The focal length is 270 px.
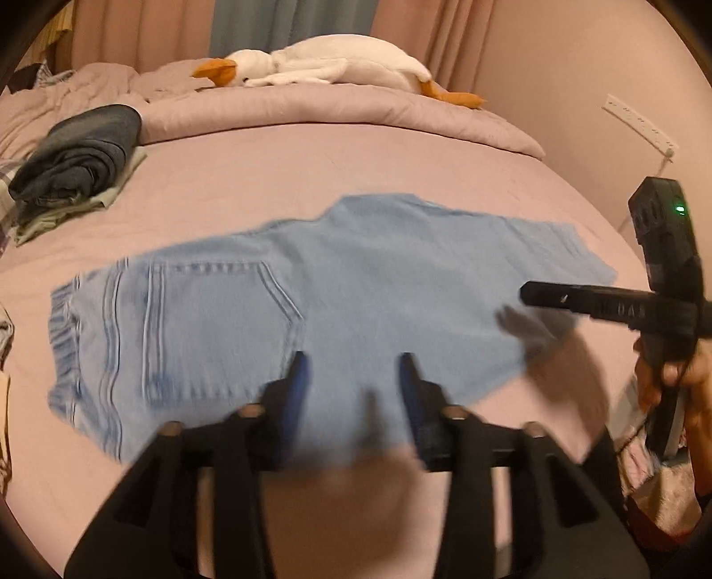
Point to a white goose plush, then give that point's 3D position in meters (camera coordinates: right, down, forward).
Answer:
[329,63], at (-0.062, -0.549, 0.487)

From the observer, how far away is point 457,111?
22.94 inches

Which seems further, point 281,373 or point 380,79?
point 380,79

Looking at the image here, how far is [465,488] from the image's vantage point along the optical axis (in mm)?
48

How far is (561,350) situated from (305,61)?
30.07 inches

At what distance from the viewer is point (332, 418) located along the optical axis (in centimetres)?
13.2

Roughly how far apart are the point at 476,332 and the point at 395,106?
1.784 ft

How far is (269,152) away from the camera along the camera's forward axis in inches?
13.47

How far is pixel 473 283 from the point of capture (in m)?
0.23

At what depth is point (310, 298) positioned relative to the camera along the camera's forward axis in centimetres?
17.9

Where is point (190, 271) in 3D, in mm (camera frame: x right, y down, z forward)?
(-119, -16, 172)

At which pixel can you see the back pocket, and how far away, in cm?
(214,321), 15.4 cm

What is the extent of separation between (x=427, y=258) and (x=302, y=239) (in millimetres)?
107

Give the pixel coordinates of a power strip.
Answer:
(641, 129)

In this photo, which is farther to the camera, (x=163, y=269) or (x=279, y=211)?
(x=279, y=211)

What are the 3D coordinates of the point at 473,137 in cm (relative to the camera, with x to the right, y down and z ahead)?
(31.9, -42.4, 61.5)

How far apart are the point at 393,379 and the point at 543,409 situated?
0.391 feet

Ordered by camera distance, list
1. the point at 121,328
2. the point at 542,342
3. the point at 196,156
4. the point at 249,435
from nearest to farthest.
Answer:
1. the point at 249,435
2. the point at 121,328
3. the point at 542,342
4. the point at 196,156

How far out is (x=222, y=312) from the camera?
15.9 cm

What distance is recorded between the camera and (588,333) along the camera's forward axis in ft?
0.72
